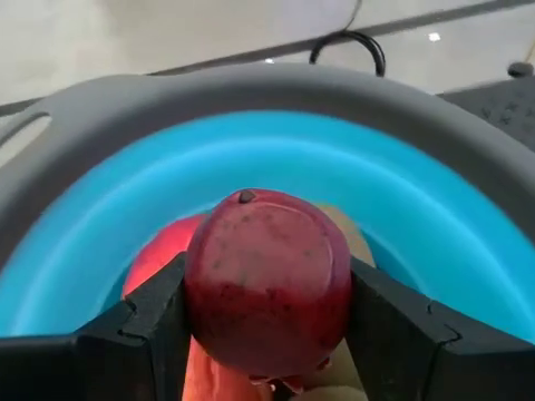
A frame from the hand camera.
As far as I can tell, the dark red round fruit at [265, 277] is 0.080 meters from the camera.
To fit around the dark red round fruit at [265, 277], the fingers should spread 0.039 meters.
The z-distance from the camera to the round blue bowl at [430, 223] is 0.131 meters.
